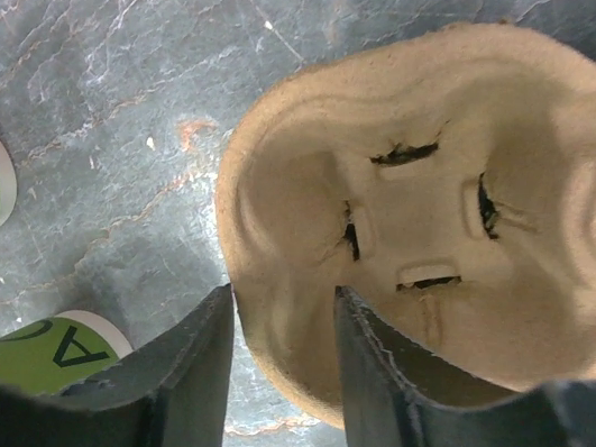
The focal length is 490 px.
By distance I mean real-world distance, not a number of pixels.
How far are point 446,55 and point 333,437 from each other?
0.622ft

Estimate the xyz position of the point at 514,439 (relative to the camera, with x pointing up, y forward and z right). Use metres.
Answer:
(-0.017, 0.038, 0.017)

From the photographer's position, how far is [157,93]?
8.33 inches

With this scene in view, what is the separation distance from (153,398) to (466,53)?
9.9 centimetres

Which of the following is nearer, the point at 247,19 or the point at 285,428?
the point at 247,19

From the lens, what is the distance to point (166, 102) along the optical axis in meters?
0.212

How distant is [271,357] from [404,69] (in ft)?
0.284

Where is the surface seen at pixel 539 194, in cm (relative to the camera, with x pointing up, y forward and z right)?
(0.8, 13.2, 6.5)

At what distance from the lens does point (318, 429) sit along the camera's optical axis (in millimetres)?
237

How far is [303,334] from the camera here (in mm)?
149

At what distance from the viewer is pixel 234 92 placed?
204 mm

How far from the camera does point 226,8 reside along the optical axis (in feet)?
0.643

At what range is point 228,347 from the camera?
0.129 meters

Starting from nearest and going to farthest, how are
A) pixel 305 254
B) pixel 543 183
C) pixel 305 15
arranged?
pixel 543 183 → pixel 305 254 → pixel 305 15

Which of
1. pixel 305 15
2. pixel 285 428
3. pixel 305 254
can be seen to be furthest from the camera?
pixel 285 428

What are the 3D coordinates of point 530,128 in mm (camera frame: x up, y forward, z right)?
(25, 129, 61)

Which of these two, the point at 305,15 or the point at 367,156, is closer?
the point at 367,156

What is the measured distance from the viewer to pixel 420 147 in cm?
15.7

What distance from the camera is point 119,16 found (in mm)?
207

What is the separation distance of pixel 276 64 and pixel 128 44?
6.7 centimetres

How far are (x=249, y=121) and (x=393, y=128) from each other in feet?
0.130

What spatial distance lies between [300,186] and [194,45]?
0.091 metres

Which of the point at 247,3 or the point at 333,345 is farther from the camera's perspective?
the point at 247,3
